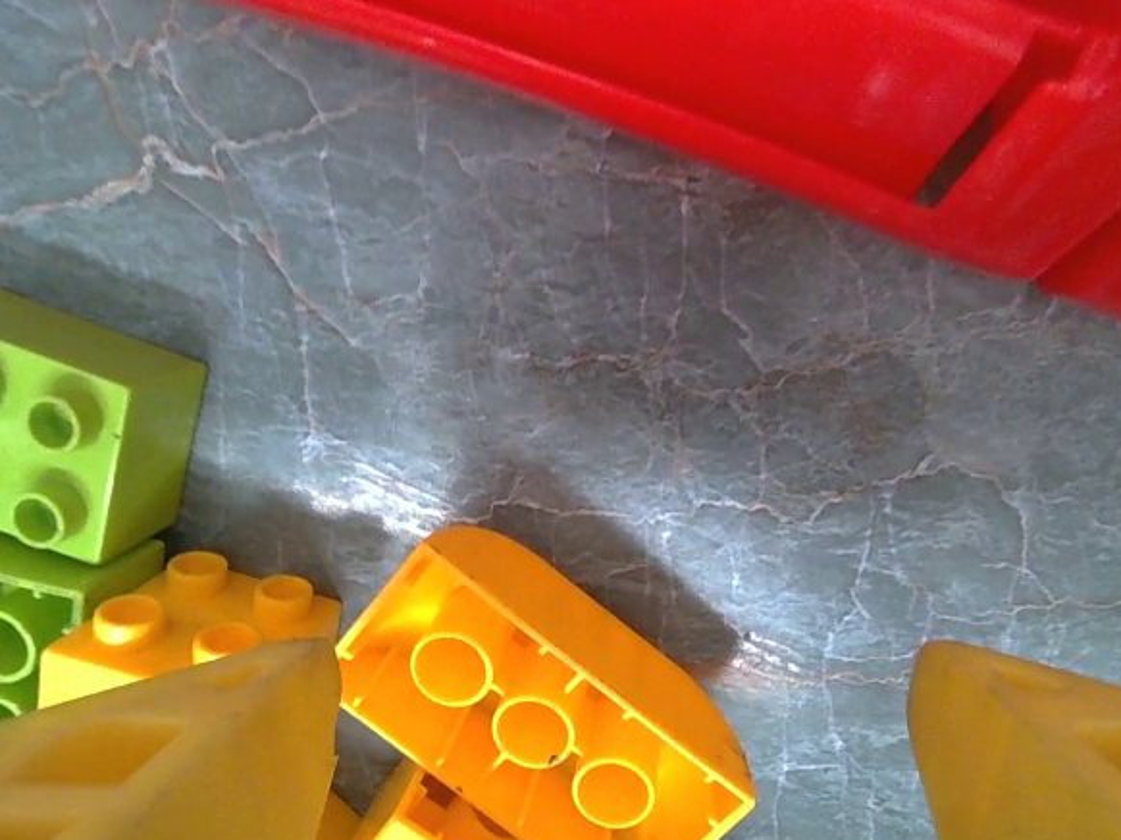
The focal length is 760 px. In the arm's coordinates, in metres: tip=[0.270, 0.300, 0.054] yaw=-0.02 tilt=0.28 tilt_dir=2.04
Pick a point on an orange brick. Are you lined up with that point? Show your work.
Orange brick: at (155, 623)
Spot straight below the gripper: (655, 554)
Gap right in the picture ≈ -0.074 m
Gap up in the picture ≈ -0.004 m
Picture right, in the arm's axes = (cos(yaw), sin(yaw)) = (cos(-0.02), sin(-0.02)) = (1.000, -0.020)
Picture up, in the arm's axes = (-sin(yaw), cos(yaw)) = (0.020, 1.000)
Move = gap right · picture right + gap up · picture up = -0.074 · (1.000, -0.020) + (-0.004) · (0.020, 1.000) = (-0.074, -0.003) m
Target = tip + move = (0.270, 0.300) + (-0.074, -0.003) = (0.196, 0.297) m
Distance to move = √((-0.074)² + (-0.003)²) = 0.074 m
Lined up (within 0.02 m)? 0.074 ≥ 0.02, so no
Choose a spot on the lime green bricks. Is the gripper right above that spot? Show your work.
Lime green bricks: at (78, 440)
Spot straight below the gripper: (655, 554)
Gap right in the picture ≈ -0.084 m
Gap up in the picture ≈ 0.024 m
Picture right, in the arm's axes = (cos(yaw), sin(yaw)) = (cos(-0.02), sin(-0.02)) = (1.000, -0.020)
Picture up, in the arm's axes = (-sin(yaw), cos(yaw)) = (0.020, 1.000)
Move = gap right · picture right + gap up · picture up = -0.084 · (1.000, -0.020) + 0.024 · (0.020, 1.000) = (-0.084, 0.026) m
Target = tip + move = (0.270, 0.300) + (-0.084, 0.026) = (0.186, 0.326) m
Distance to move = √((-0.084)² + 0.026²) = 0.088 m
Lined up (within 0.02 m)? 0.088 ≥ 0.02, so no
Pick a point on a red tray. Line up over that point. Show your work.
Red tray: at (636, 54)
Spot straight below the gripper: (655, 554)
Gap right in the picture ≈ 0.001 m
Gap up in the picture ≈ 0.072 m
Picture right, in the arm's axes = (cos(yaw), sin(yaw)) = (cos(-0.02), sin(-0.02)) = (1.000, -0.020)
Picture up, in the arm's axes = (-sin(yaw), cos(yaw)) = (0.020, 1.000)
Move = gap right · picture right + gap up · picture up = 0.001 · (1.000, -0.020) + 0.072 · (0.020, 1.000) = (0.002, 0.072) m
Target = tip + move = (0.270, 0.300) + (0.002, 0.072) = (0.272, 0.372) m
Distance to move = √(0.002² + 0.072²) = 0.072 m
Lined up to begin with (within 0.02 m)? 0.072 ≥ 0.02, so no
